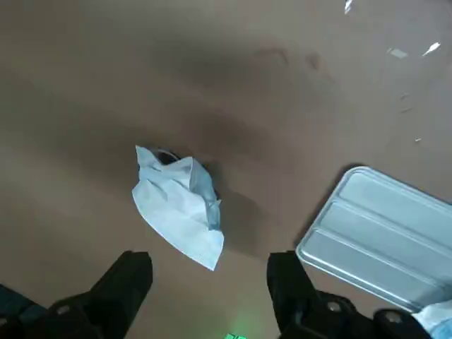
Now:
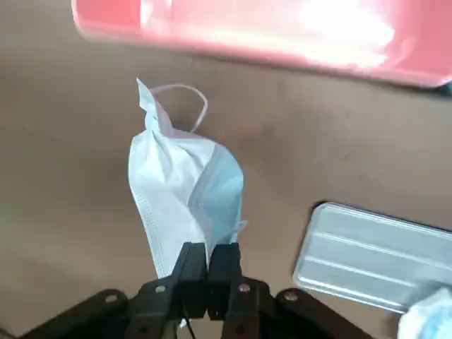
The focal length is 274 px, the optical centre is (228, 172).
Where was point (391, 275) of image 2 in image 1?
[411, 268]
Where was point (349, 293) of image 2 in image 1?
[357, 279]
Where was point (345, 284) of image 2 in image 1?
[354, 267]
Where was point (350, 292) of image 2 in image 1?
[358, 278]
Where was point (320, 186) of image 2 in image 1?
[358, 145]
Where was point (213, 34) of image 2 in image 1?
out of view
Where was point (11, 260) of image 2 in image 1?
out of view
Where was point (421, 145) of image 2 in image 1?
out of view
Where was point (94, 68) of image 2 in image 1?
out of view
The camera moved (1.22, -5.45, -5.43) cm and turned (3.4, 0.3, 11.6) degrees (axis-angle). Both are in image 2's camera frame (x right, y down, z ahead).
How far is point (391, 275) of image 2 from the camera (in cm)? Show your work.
Same point in image 1: (411, 268)
Lens distortion: small
Corrected for the turn = (411, 268) rotated by (-3.4, -0.3, -11.6) degrees = (430, 247)
Disparity in x = 430 - 391 = 39 px
Pixels from centre = 430 - 228 = 202 px
Depth = (focal length * move right - pixels from centre * move ahead) / disparity = (274 * 1.22 - 202 * (-5.43)) / 39 = (334.28 - (-1096.86)) / 39 = 1431.14 / 39 = 36.7 cm
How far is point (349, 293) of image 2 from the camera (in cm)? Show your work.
Same point in image 1: (357, 279)
Lens distortion: small
Corrected for the turn = (357, 279) rotated by (-3.4, -0.3, -11.6) degrees = (379, 269)
Disparity in x = 379 - 349 = 30 px
Pixels from centre = 379 - 228 = 151 px
Depth = (focal length * move right - pixels from centre * move ahead) / disparity = (274 * 1.22 - 151 * (-5.43)) / 30 = (334.28 - (-819.93)) / 30 = 1154.21 / 30 = 38.5 cm
